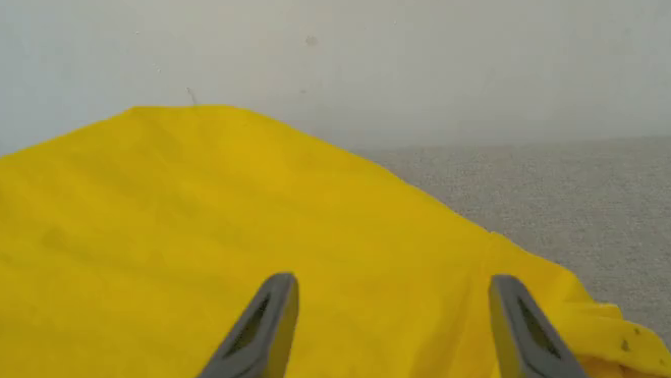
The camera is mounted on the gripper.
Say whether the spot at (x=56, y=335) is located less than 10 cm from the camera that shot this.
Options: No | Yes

No

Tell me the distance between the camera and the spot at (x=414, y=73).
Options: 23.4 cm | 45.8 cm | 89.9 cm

45.8 cm

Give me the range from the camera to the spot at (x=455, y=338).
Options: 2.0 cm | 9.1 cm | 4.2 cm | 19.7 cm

19.7 cm

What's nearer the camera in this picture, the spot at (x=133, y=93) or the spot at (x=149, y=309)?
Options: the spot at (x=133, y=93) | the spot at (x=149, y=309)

the spot at (x=149, y=309)

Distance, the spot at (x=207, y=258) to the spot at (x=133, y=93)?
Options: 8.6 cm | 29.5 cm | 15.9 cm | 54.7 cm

29.5 cm

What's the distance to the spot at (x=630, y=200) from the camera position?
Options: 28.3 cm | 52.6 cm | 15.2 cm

28.3 cm

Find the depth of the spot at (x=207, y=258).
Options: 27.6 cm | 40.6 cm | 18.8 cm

27.6 cm

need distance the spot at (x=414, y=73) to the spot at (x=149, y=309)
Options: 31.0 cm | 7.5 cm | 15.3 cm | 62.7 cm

31.0 cm

